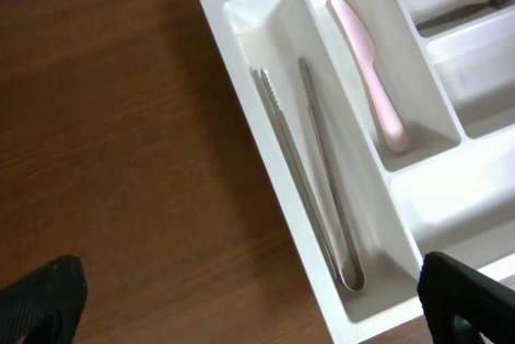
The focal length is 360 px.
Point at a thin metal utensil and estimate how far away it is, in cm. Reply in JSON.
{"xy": [349, 282], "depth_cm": 33.7}
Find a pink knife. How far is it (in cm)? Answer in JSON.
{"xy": [354, 30], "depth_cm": 37.2}
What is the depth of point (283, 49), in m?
0.371
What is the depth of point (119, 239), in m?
0.336
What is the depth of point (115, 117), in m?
0.354
